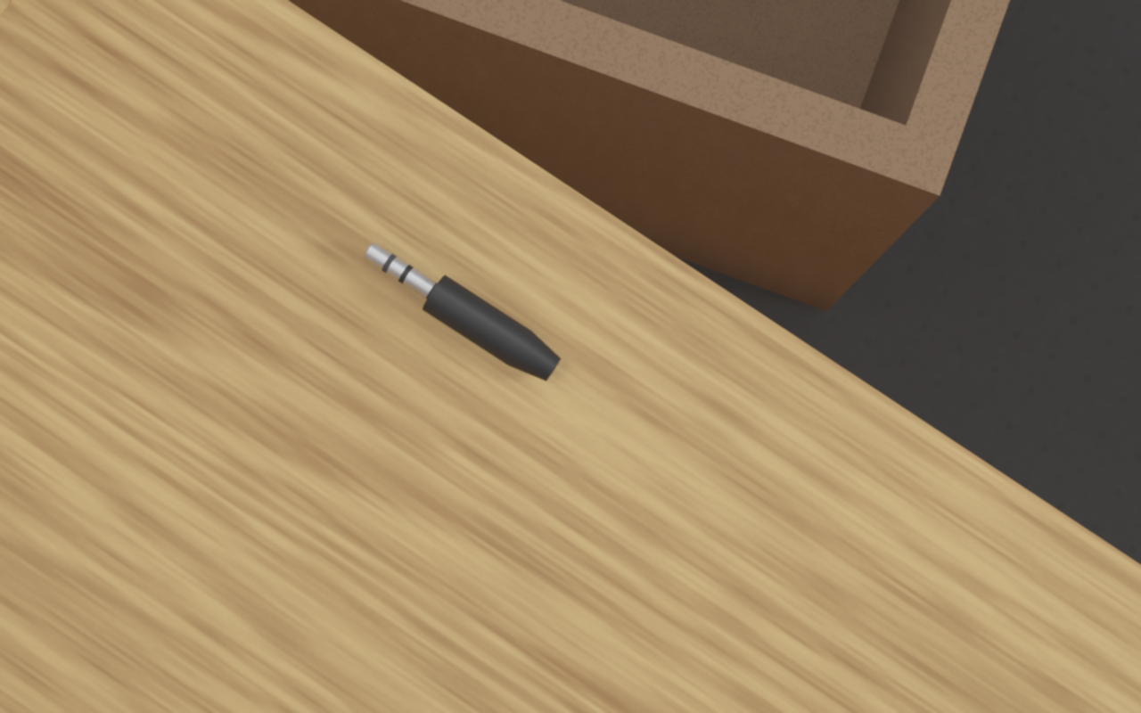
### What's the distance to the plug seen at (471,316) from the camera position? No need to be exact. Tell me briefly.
Roughly 15 inches from the viewpoint.

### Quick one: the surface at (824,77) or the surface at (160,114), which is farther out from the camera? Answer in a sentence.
I'd go with the surface at (824,77).

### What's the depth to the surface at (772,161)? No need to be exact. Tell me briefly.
Roughly 20 inches.

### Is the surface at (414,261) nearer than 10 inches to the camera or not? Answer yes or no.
No

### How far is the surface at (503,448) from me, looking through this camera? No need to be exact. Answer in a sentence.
It's 15 inches away.

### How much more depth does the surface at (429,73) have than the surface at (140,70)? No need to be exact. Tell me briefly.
Roughly 6 inches farther from the camera.

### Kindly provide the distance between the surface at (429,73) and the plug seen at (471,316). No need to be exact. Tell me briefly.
Approximately 7 inches.

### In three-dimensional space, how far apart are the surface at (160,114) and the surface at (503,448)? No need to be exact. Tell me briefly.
Straight line: 3 inches.

